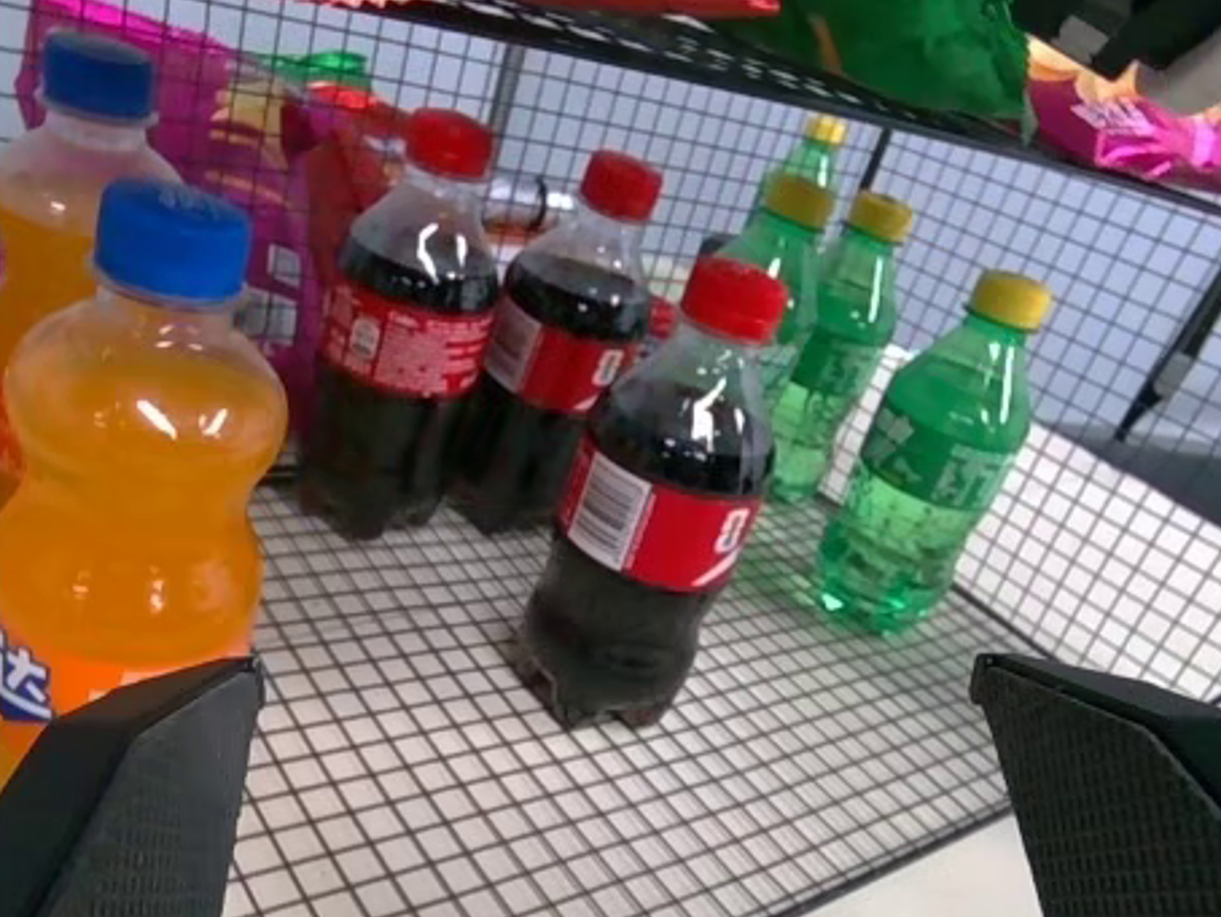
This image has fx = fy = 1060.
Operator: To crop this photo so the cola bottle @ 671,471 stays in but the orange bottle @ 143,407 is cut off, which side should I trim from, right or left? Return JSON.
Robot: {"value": "left"}
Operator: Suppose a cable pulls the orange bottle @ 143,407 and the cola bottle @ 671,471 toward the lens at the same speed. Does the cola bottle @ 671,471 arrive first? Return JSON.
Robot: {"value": "no"}
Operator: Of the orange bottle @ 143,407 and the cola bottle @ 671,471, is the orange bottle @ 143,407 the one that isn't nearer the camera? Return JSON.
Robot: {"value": "no"}
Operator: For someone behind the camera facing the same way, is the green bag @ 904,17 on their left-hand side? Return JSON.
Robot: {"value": "no"}
